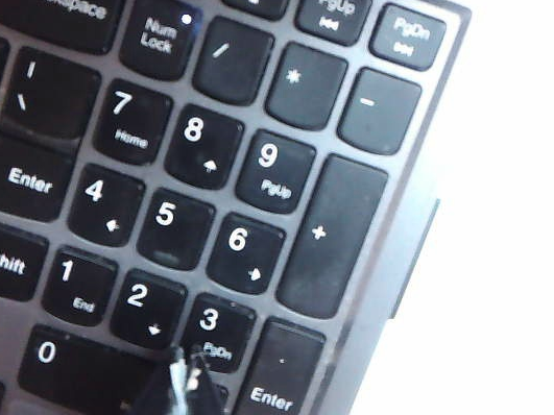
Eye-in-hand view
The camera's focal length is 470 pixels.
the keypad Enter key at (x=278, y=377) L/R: Right.
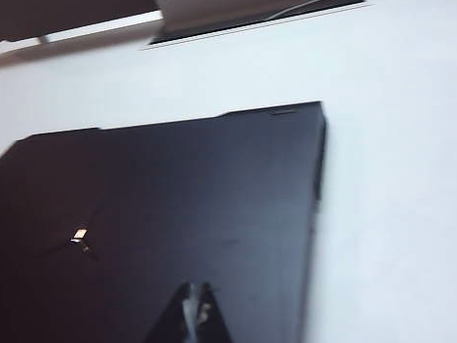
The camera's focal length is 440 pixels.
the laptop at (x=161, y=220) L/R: Left.
